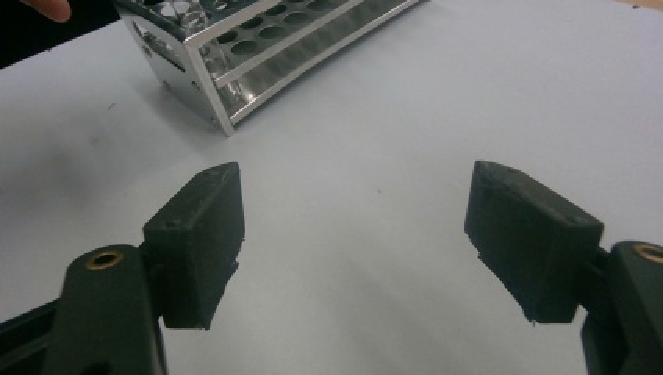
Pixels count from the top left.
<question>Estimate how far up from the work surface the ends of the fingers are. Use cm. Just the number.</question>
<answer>6.6</answer>
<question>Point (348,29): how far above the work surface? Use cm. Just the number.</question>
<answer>1.7</answer>
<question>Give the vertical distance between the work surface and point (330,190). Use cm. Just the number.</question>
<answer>0.0</answer>
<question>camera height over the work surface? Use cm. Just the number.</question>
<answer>16.0</answer>
